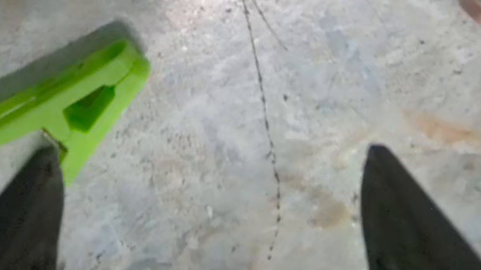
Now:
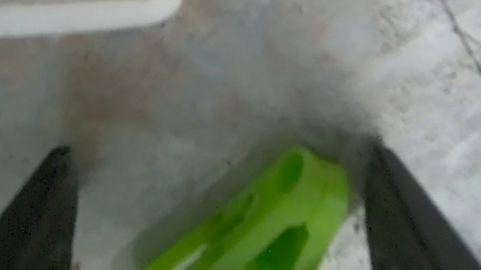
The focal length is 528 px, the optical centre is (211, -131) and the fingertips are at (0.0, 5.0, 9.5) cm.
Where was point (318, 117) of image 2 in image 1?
[140, 21]
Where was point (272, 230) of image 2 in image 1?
[90, 85]
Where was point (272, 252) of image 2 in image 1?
[85, 102]
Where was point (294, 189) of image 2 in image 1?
[114, 60]
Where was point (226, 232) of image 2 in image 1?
[54, 87]
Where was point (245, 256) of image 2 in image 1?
[65, 102]
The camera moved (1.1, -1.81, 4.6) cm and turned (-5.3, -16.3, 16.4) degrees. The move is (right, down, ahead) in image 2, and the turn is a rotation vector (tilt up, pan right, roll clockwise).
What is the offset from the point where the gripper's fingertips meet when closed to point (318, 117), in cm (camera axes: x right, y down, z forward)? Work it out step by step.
In image 1: (140, 21)
Lens distortion: small
With the camera's turn undone = (140, 21) rotated by (5.3, 16.3, -16.4) degrees = (328, -36)
Parallax in y = -36 - 117 = -153 px
Pixels from centre = -36 - (-131) = 95 px
Depth = (focal length * move down - pixels from centre * move ahead) / parallax = (528 * (-1.81) - 95 * 4.6) / (-153) = (-955.68 - 437) / (-153) = -1392.68 / (-153) = 9.1 cm
Right of the camera ≈ 1.8 cm
Down from the camera ≈ 4.0 cm
From the fingertips = (right, down, depth) - fingertips = (1.8, 4.0, 9.1) - (0.0, 5.0, 9.5) = (1.8, -1.0, -0.4) cm
Between the fingers? maybe
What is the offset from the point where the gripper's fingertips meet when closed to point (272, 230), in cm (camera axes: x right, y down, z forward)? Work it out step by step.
In image 1: (90, 85)
Lens distortion: small
With the camera's turn undone = (90, 85) rotated by (5.3, 16.3, -16.4) degrees = (298, 32)
Parallax in y = 32 - 230 = -198 px
Pixels from centre = 32 - (-131) = 163 px
Depth = (focal length * move down - pixels from centre * move ahead) / parallax = (528 * (-1.81) - 163 * 4.6) / (-198) = (-955.68 - 749.8) / (-198) = -1705.48 / (-198) = 8.6 cm
Right of the camera ≈ 1.0 cm
Down from the camera ≈ 5.5 cm
From the fingertips = (right, down, depth) - fingertips = (1.0, 5.5, 8.6) - (0.0, 5.0, 9.5) = (1.0, 0.5, -0.9) cm
Between the fingers? yes
